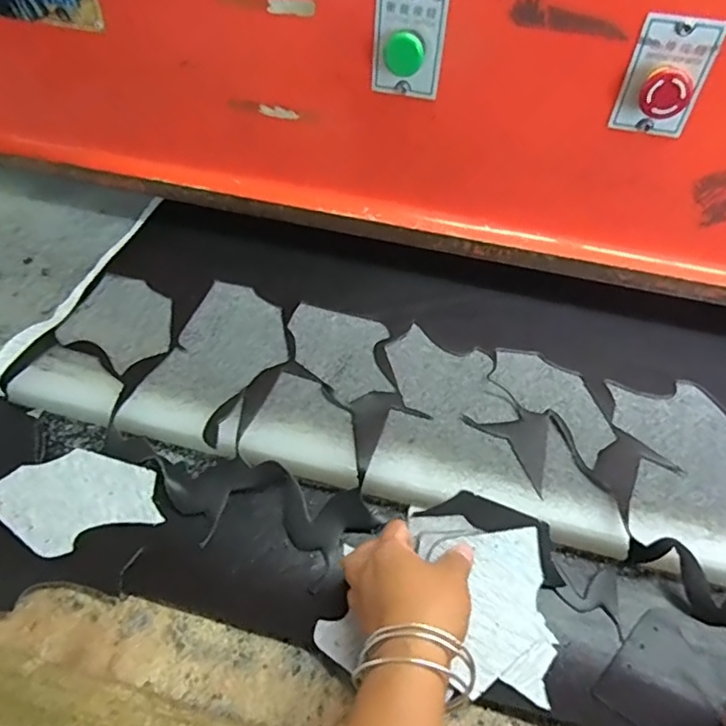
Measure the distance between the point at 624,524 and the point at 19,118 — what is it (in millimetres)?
732

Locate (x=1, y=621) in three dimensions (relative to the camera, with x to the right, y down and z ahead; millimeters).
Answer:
(-261, 187, 418)

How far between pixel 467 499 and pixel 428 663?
175mm

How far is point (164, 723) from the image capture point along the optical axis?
1.149 ft

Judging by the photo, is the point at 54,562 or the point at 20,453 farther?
the point at 20,453

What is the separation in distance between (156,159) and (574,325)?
1.591ft

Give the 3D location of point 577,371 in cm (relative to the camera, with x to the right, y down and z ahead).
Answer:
(21.3, 0.8, 57.7)

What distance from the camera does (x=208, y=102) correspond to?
0.58m

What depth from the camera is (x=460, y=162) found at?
0.57m

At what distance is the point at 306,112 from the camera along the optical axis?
569mm

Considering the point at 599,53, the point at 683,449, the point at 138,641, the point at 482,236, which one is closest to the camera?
the point at 138,641

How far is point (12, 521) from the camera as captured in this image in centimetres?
46.4

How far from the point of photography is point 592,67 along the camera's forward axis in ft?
1.58

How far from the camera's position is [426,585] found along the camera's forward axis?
1.187ft

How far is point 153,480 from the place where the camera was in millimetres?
513

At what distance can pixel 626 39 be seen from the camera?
0.46 m

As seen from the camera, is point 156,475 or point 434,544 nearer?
point 434,544

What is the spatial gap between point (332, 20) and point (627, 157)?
29.1 centimetres

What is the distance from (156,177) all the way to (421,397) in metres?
0.38

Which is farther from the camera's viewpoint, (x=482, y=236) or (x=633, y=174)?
(x=482, y=236)

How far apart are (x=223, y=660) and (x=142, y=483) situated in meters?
0.17

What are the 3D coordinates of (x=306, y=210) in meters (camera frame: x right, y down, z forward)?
(-0.062, -0.166, 0.629)

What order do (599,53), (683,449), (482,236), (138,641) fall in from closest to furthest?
1. (138,641)
2. (599,53)
3. (683,449)
4. (482,236)
